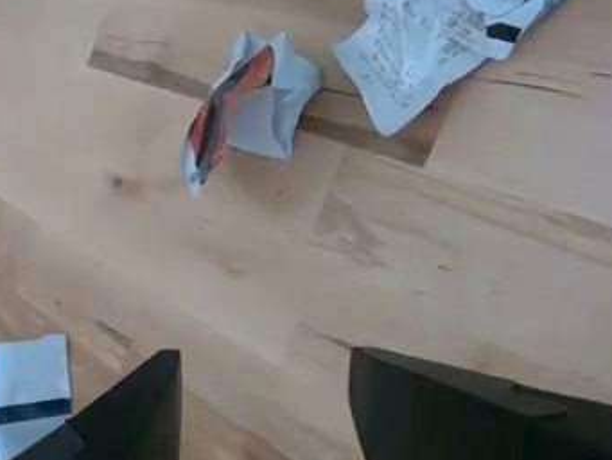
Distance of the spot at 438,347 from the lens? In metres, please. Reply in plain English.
Looking through the camera, the spot at 438,347 is about 0.20 m away.
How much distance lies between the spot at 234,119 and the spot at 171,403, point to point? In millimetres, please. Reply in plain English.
The spot at 234,119 and the spot at 171,403 sit about 167 mm from each other.
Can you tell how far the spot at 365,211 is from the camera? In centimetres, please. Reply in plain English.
From the lens, the spot at 365,211 is about 22 cm away.
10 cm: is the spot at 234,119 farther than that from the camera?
yes
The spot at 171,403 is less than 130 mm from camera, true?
yes
